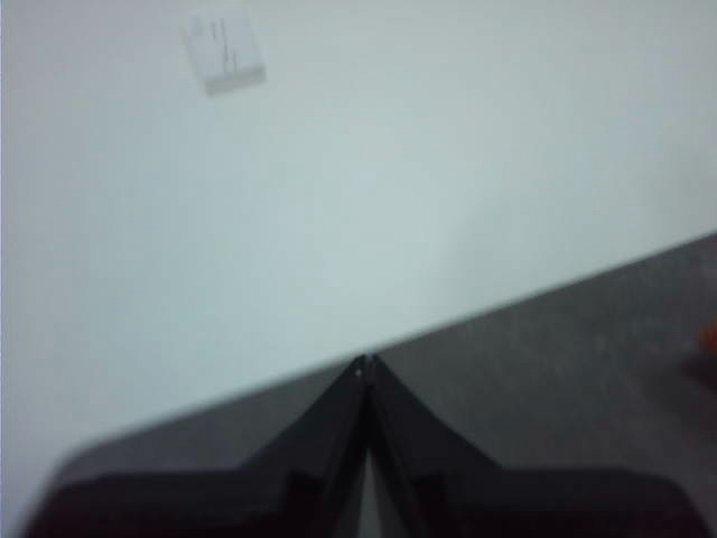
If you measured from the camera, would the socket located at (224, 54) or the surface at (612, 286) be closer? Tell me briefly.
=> The nearer one is the socket located at (224, 54).
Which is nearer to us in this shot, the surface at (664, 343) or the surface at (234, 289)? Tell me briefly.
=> Closer: the surface at (664, 343)
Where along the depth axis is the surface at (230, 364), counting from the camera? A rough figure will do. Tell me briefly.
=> 0.82 m or so.
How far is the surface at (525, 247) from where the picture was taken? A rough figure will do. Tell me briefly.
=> The depth is 0.89 m.
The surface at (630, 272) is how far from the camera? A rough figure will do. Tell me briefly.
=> Roughly 0.88 m.
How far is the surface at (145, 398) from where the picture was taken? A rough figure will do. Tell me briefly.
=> Somewhere near 0.80 m.
